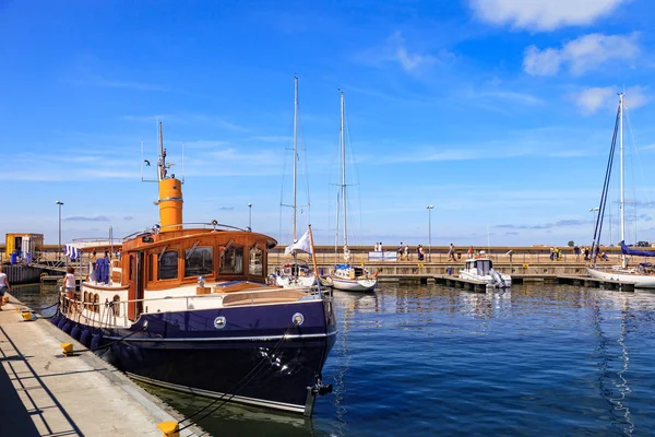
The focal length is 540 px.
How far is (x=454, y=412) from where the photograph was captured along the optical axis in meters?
13.3

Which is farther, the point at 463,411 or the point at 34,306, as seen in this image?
the point at 34,306

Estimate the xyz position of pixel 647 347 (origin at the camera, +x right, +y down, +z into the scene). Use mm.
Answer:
(12356, 4989, 20688)

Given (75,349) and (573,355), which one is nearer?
(75,349)

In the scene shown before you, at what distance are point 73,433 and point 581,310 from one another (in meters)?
30.5

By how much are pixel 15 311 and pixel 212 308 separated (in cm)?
1553

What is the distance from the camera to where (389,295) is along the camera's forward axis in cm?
4228

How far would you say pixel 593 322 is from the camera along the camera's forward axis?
27250mm

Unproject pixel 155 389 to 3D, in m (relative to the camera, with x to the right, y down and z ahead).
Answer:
(-4.59, 4.56, 14.33)

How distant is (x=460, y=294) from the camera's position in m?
43.2

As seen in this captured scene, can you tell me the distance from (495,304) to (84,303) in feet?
87.5

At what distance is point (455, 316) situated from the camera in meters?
30.1

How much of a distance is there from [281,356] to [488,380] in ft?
23.5

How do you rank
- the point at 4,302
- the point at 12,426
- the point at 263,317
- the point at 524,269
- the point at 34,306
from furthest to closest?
1. the point at 524,269
2. the point at 34,306
3. the point at 4,302
4. the point at 263,317
5. the point at 12,426

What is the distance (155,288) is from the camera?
1480 cm

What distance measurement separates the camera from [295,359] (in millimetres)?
12211

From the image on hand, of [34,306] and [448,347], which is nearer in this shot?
[448,347]

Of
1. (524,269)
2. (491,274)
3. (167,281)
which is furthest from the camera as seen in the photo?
(524,269)

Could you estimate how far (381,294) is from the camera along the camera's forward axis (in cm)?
4328

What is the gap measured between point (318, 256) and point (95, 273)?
48944 millimetres

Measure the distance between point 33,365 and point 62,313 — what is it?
1010 cm

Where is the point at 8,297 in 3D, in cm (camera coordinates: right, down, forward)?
(-1681, 417, 2823)

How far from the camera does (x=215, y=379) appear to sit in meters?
12.9
